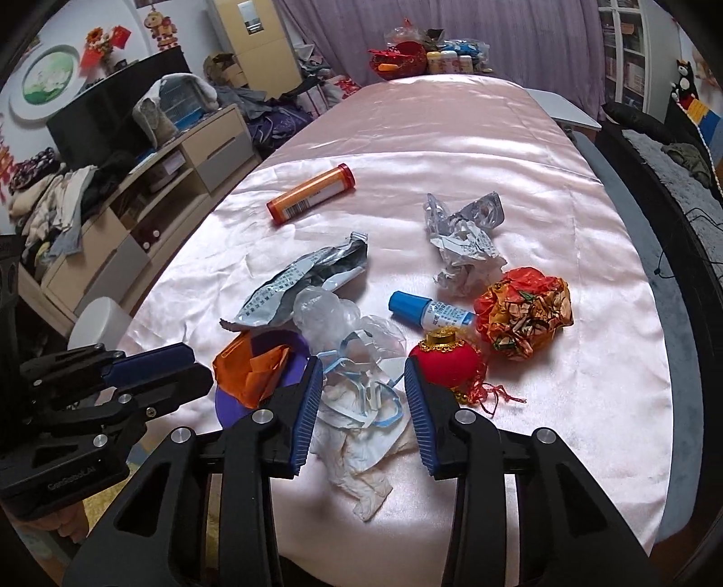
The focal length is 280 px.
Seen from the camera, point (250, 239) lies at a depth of 0.283 meters.
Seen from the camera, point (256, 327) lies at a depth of 0.151 meters.
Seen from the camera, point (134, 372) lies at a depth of 0.096 meters.
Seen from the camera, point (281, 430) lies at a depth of 0.075 meters.
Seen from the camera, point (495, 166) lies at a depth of 0.261 meters.
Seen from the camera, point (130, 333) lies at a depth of 0.249 meters.
